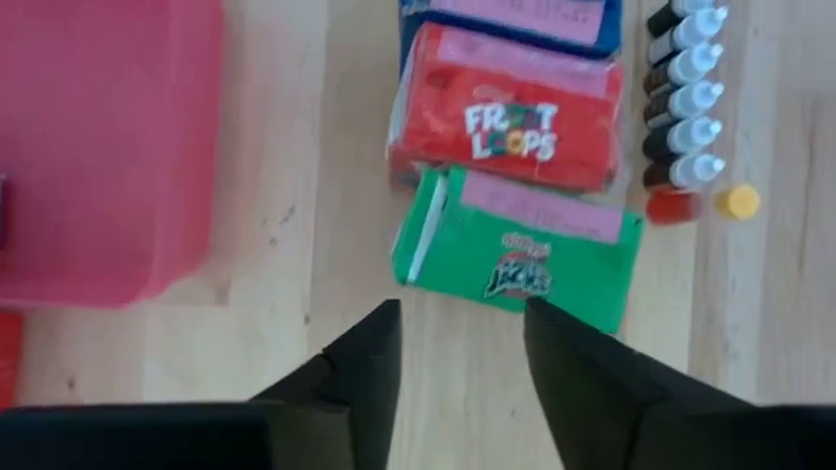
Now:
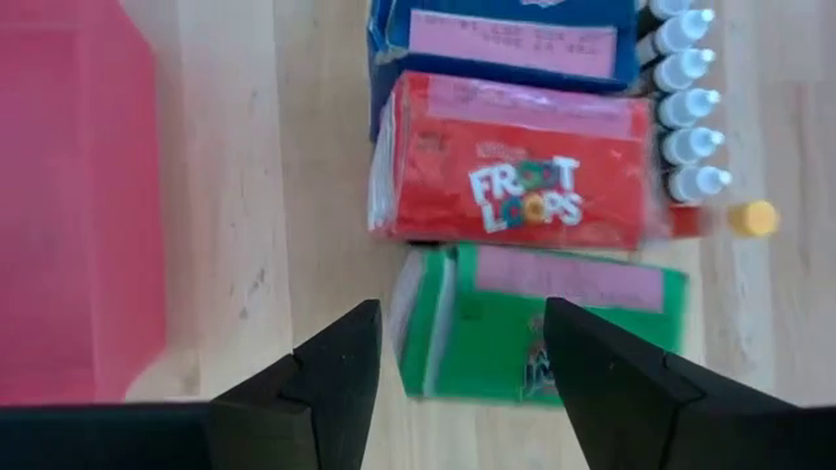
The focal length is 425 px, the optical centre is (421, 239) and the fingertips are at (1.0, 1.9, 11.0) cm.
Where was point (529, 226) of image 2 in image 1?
[509, 156]
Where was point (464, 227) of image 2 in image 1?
[456, 151]
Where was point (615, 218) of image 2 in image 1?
[584, 160]
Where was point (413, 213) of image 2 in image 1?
[416, 135]
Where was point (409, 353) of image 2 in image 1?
[401, 248]
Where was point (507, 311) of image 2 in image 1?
[485, 226]
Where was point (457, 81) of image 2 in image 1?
[467, 34]
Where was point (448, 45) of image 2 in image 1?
[463, 3]
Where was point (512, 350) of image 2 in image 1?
[484, 259]
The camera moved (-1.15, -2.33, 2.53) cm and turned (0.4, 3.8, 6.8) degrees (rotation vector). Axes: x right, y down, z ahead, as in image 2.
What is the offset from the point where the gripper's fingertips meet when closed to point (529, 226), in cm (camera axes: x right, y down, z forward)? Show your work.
In image 1: (509, 156)
Lens distortion: small
With the camera's turn undone = (509, 156) rotated by (-0.4, -3.8, -6.8) degrees = (470, 152)
Shift in y = 152 − 226 = -74 px
Pixels from centre = 152 − 239 = -87 px
Depth = (focal length × move down − pixels from centre × move ahead) / shift = (425 × (-2.33) − (-87) × 2.53) / (-74) = (-990.25 − (-220.11)) / (-74) = -770.14 / (-74) = 10.4 cm
Right of the camera = (x − centre x) × depth / focal length = (529 − 421) × 10.4 / 425 = 2.6 cm
Down from the camera = (y − centre y) × depth / focal length = (226 − 239) × 10.4 / 425 = -0.3 cm
From the fingertips = (right, down, depth) − fingertips = (2.6, -0.3, 10.4) − (1.0, 1.9, 11.0) = (1.6, -2.2, -0.6) cm
Would the fingertips close on that exact spot? no
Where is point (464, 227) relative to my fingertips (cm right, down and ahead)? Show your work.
In image 1: (456, 151)
Lens distortion: small
With the camera's turn undone = (456, 151) rotated by (-0.4, -3.8, -6.8) degrees = (417, 152)
Shift in y = 152 − 227 = -75 px
Pixels from centre = 152 − 239 = -87 px
Depth = (focal length × move down − pixels from centre × move ahead) / shift = (425 × (-2.33) − (-87) × 2.53) / (-75) = (-990.25 − (-220.11)) / (-75) = -770.14 / (-75) = 10.3 cm
Right of the camera = (x − centre x) × depth / focal length = (464 − 421) × 10.3 / 425 = 1.0 cm
Down from the camera = (y − centre y) × depth / focal length = (227 − 239) × 10.3 / 425 = -0.3 cm
From the fingertips = (right, down, depth) − fingertips = (1.0, -0.3, 10.3) − (1.0, 1.9, 11.0) = (0.0, -2.2, -0.7) cm
Would the fingertips close on that exact spot? no
